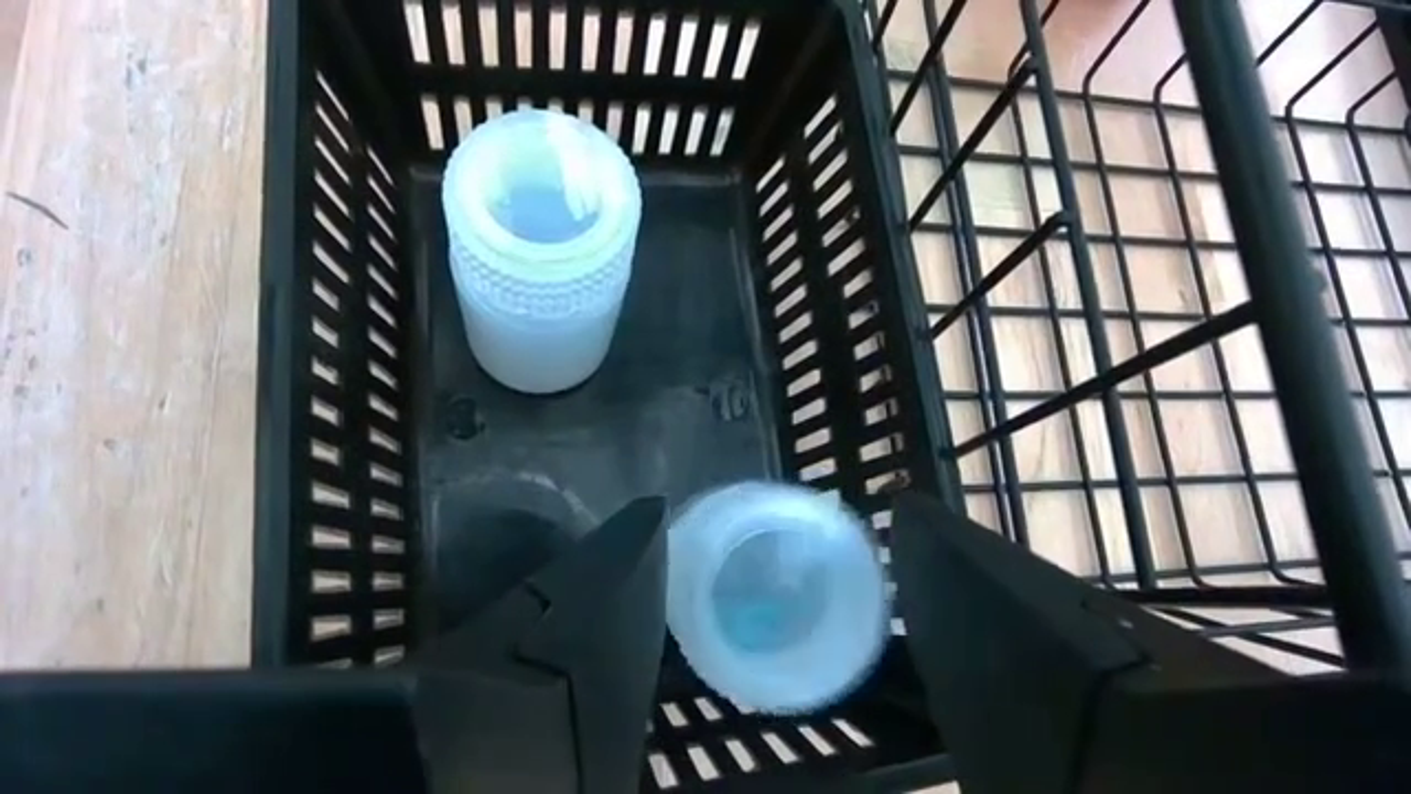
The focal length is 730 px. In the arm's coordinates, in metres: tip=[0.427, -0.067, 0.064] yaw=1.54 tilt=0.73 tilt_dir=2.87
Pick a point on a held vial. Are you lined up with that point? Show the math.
Held vial: at (770, 614)
Spot straight below the gripper: (778, 528)
Gap right in the picture ≈ -0.002 m
Gap up in the picture ≈ -0.013 m
Picture right, in the arm's axes = (cos(yaw), sin(yaw)) = (cos(1.54), sin(1.54)) = (0.031, 1.000)
Picture up, in the arm's axes = (-sin(yaw), cos(yaw)) = (-1.000, 0.031)
Move = gap right × picture right + gap up × picture up = -0.002 × (0.031, 1.000) + (-0.013) × (-1.000, 0.031) = (0.013, -0.002) m
New position = tip + move = (0.427, -0.067) + (0.013, -0.002) = (0.440, -0.069) m
Distance to move = √(0.013² + (-0.002)²) = 0.013 m
Lined up (within 0.02 m)? 0.013 < 0.02, so yes
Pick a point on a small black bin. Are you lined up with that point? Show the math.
Small black bin: at (353, 331)
Spot straight below the gripper: (778, 528)
Gap right in the picture ≈ -0.072 m
Gap up in the picture ≈ 0.038 m
Picture right, in the arm's axes = (cos(yaw), sin(yaw)) = (cos(1.54), sin(1.54)) = (0.031, 1.000)
Picture up, in the arm's axes = (-sin(yaw), cos(yaw)) = (-1.000, 0.031)
Move = gap right × picture right + gap up × picture up = -0.072 × (0.031, 1.000) + 0.038 × (-1.000, 0.031) = (-0.040, -0.071) m
New position = tip + move = (0.427, -0.067) + (-0.040, -0.071) = (0.387, -0.138) m
Distance to move = √((-0.040)² + (-0.071)²) = 0.081 m
Lined up (within 0.02 m)? 0.081 ≥ 0.02, so no
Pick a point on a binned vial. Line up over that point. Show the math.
Binned vial: at (541, 250)
Spot straight below the gripper: (778, 528)
Gap right in the picture ≈ -0.038 m
Gap up in the picture ≈ 0.042 m
Picture right, in the arm's axes = (cos(yaw), sin(yaw)) = (cos(1.54), sin(1.54)) = (0.031, 1.000)
Picture up, in the arm's axes = (-sin(yaw), cos(yaw)) = (-1.000, 0.031)
Move = gap right × picture right + gap up × picture up = -0.038 × (0.031, 1.000) + 0.042 × (-1.000, 0.031) = (-0.043, -0.037) m
New position = tip + move = (0.427, -0.067) + (-0.043, -0.037) = (0.384, -0.104) m
Distance to move = √((-0.043)² + (-0.037)²) = 0.057 m
Lined up before moving (within 0.02 m)? 0.057 ≥ 0.02, so no
